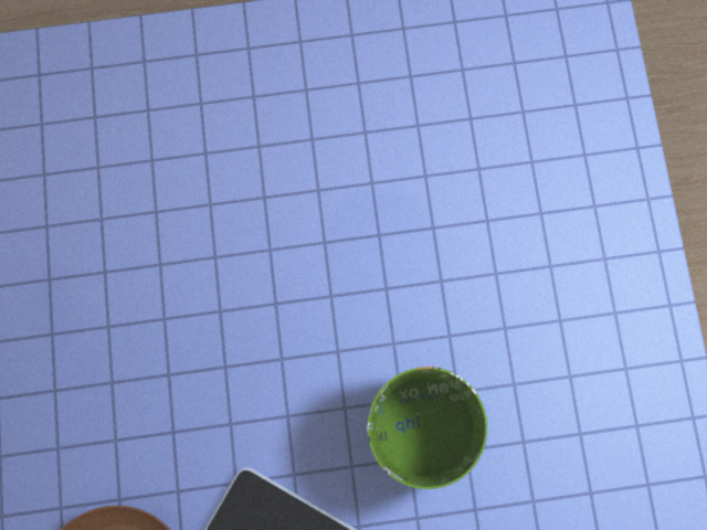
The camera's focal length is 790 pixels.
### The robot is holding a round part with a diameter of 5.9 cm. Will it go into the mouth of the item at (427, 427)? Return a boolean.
true

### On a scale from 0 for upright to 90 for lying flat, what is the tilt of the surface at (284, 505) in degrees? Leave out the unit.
90

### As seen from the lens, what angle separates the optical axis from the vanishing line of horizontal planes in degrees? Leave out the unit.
78

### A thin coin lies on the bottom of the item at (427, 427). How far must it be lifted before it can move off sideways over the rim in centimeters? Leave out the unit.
9.5

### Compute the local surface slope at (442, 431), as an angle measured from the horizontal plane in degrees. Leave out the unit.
0

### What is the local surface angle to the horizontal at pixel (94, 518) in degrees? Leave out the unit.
36

